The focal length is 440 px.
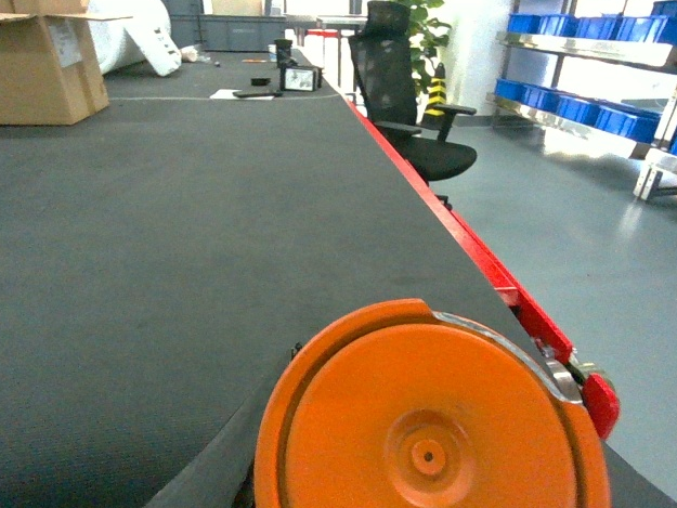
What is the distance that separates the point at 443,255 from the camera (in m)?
0.59

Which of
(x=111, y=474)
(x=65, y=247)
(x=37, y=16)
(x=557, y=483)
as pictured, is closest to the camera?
(x=557, y=483)

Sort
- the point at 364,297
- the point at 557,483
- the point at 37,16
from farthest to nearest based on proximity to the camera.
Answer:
the point at 37,16
the point at 364,297
the point at 557,483

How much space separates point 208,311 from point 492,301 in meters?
0.32

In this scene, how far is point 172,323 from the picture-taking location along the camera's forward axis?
0.46 metres

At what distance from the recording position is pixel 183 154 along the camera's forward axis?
3.149 ft

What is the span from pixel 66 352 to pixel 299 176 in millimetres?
543

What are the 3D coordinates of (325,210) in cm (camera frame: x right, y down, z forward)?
(-2.1, -7.1, 72.2)

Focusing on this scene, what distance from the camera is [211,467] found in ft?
0.21

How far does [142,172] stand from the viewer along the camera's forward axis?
858 mm

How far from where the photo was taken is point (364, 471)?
0.210 ft

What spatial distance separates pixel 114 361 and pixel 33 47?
1010 mm

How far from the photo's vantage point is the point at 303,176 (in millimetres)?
864

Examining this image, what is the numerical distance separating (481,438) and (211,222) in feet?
2.14

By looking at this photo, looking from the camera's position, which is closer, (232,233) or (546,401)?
(546,401)

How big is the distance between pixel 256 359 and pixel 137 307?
160 millimetres

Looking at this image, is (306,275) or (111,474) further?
(306,275)

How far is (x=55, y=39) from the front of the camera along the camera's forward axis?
1079mm

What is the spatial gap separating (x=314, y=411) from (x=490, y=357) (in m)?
0.03

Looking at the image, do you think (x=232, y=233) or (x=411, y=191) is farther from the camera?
(x=411, y=191)

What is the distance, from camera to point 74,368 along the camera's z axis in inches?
15.64

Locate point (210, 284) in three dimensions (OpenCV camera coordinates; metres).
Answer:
(-0.152, 0.036, 0.520)

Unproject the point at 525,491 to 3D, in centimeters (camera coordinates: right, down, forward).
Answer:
(2.7, 3.4, 6.1)
